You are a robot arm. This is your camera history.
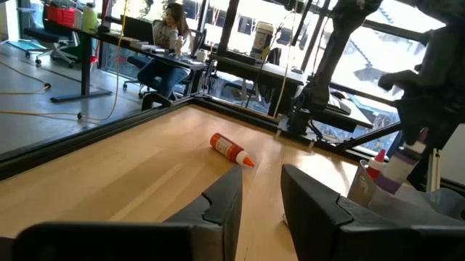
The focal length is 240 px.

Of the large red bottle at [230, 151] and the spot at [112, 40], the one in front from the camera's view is the large red bottle at [230, 151].
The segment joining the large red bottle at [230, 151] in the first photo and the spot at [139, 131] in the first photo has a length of 7.8 in.
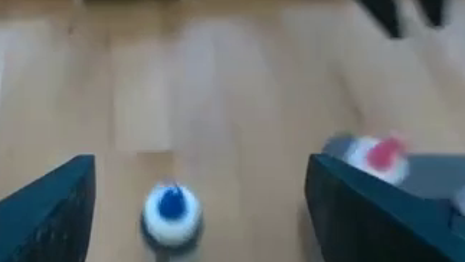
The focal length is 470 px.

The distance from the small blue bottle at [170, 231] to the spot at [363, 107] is 8.7 in.
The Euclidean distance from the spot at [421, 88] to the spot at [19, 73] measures 13.4 in.
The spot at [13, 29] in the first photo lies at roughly 123.9 in from the camera.
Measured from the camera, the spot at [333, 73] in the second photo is 16.4 in away.
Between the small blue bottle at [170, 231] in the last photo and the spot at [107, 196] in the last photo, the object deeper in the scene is the spot at [107, 196] in the last photo.
